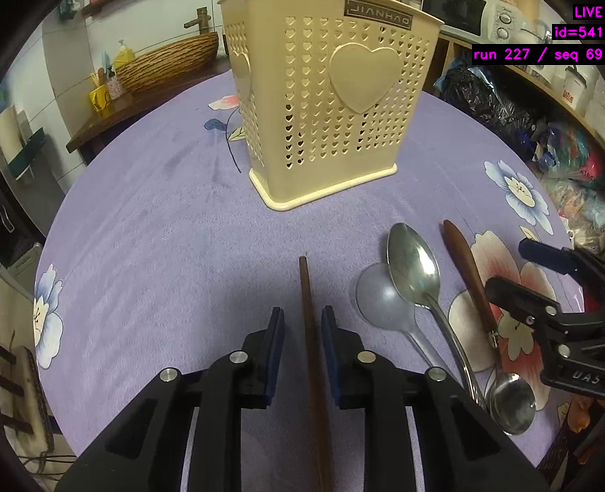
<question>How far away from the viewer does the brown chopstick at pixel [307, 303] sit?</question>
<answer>0.133 m.</answer>
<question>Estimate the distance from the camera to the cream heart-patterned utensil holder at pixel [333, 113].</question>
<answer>0.126 m.</answer>
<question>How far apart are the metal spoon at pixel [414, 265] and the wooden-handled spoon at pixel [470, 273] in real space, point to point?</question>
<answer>0.052 m.</answer>
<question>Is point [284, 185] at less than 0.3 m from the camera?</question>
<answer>Yes.</answer>
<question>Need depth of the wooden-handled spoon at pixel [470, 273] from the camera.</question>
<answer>0.136 m.</answer>
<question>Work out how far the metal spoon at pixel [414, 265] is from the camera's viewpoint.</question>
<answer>0.132 m.</answer>
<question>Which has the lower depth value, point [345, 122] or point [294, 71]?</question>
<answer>Point [294, 71].</answer>
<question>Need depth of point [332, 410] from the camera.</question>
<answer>0.098 m.</answer>
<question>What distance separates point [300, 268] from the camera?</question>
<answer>0.146 m.</answer>
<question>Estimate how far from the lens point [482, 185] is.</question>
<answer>0.210 m.</answer>
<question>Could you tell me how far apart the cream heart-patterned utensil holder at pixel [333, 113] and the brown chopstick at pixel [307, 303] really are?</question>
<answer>0.116 m.</answer>
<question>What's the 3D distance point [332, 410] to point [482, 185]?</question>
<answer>0.279 m.</answer>
